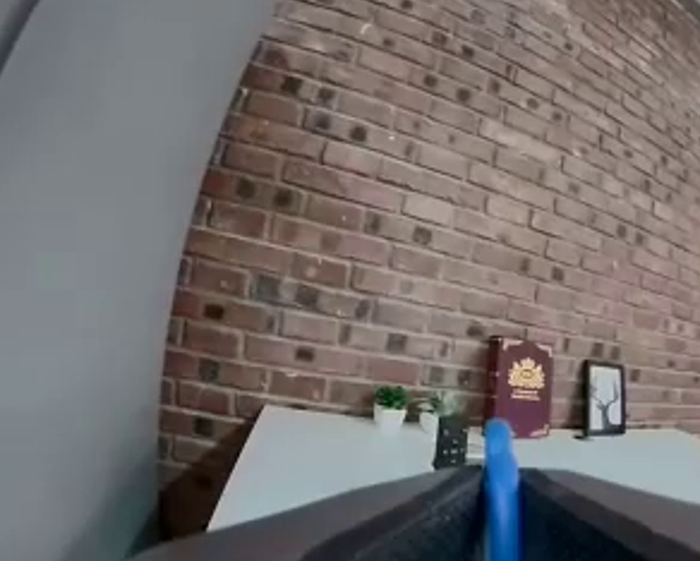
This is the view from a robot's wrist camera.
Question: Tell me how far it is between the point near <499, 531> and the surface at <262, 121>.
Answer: It's about 32.5 inches.

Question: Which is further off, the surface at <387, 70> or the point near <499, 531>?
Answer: The surface at <387, 70>, I'd say.

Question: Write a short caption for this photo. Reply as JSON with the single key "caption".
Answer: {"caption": "Small items on a white surface against a brick wall"}

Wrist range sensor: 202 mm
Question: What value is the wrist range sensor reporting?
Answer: The wrist range sensor reports 202 mm.

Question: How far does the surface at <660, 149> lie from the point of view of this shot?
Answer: Roughly 33.1 inches from the viewpoint.

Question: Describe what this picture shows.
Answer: A white surface in front of a brick wall holds small potted plants, a dark red book with gold decoration and a framed picture, with a blue-tipped object in the foreground.

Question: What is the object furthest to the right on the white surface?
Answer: A framed picture of a tree

